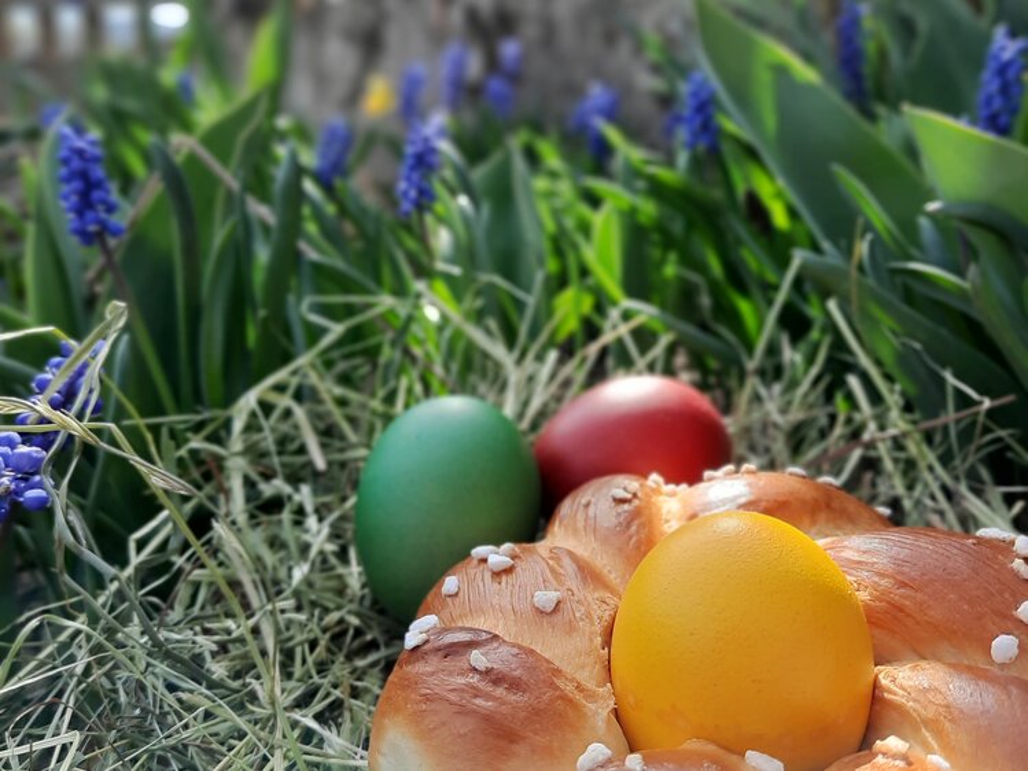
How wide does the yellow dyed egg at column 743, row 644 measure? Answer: 50 millimetres.
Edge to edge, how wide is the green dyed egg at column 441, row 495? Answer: 46 millimetres.
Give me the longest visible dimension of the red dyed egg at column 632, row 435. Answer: 52 millimetres.
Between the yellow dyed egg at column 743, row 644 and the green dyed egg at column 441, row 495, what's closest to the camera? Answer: The yellow dyed egg.
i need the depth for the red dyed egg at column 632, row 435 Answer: 419 millimetres.
